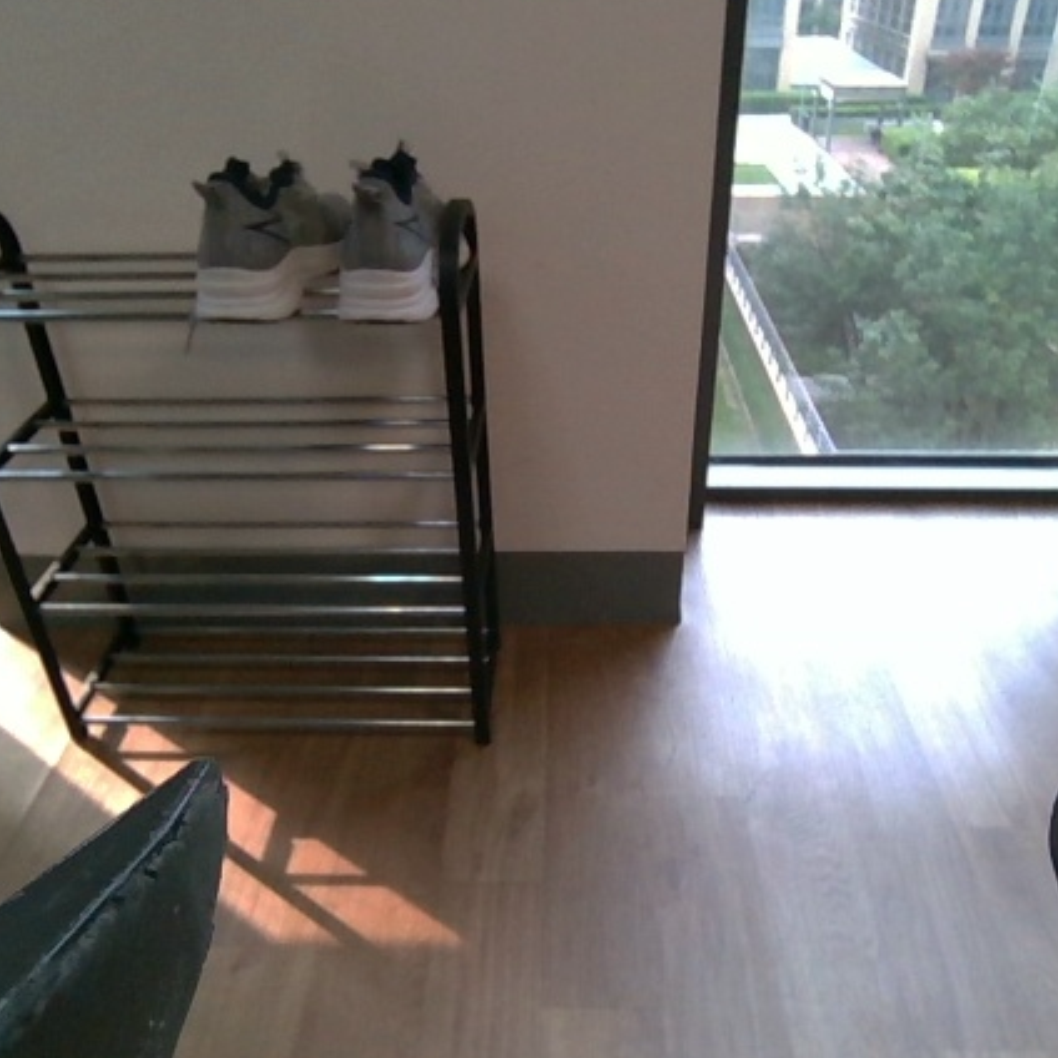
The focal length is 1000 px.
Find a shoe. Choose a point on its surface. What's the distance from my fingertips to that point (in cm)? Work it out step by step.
Where the fingertips would meet: pixel (637, 796), depth ≈ 10.0 cm
Shoe: pixel (390, 248), depth ≈ 85.4 cm
Ahead = object depth - fingertip depth = 85.4 - 10.0 = 75.4 cm
Right of the fingertips ≈ -15.3 cm
Down from the fingertips ≈ -30.3 cm
Total distance = √(ahead² + right² + down²) = √(75.4² + (-15.3)² + (-30.3)²) = 82.7 cm
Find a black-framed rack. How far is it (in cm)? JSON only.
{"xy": [128, 600], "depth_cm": 127.7}
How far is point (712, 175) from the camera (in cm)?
102.3
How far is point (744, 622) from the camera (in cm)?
135.4
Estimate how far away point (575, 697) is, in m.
1.226
